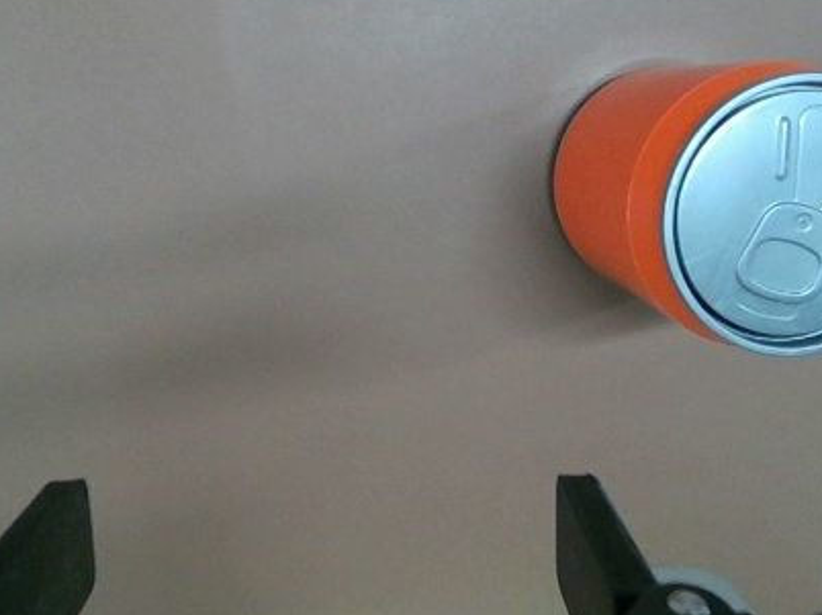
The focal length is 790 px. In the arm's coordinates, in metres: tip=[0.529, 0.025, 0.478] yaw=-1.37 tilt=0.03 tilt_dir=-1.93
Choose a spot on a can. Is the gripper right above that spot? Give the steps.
Can: at (739, 211)
Spot straight below the gripper: (343, 197)
Error right in the picture: about 0.227 m
Error up in the picture: about 0.013 m
Picture right, in the arm's axes = (cos(yaw), sin(yaw)) = (cos(-1.37), sin(-1.37)) = (0.199, -0.980)
Picture up, in the arm's axes = (-sin(yaw), cos(yaw)) = (0.980, 0.199)
Move = error right * picture right + error up * picture up = 0.227 * (0.199, -0.980) + 0.013 * (0.980, 0.199) = (0.058, -0.220) m
Goal = tip + move = (0.529, 0.025) + (0.058, -0.220) = (0.587, -0.195) m
Distance to move = sqrt(0.058^2 + (-0.220)^2) = 0.228 m
Lined up (within 0.02 m)? 0.228 >= 0.02, so no
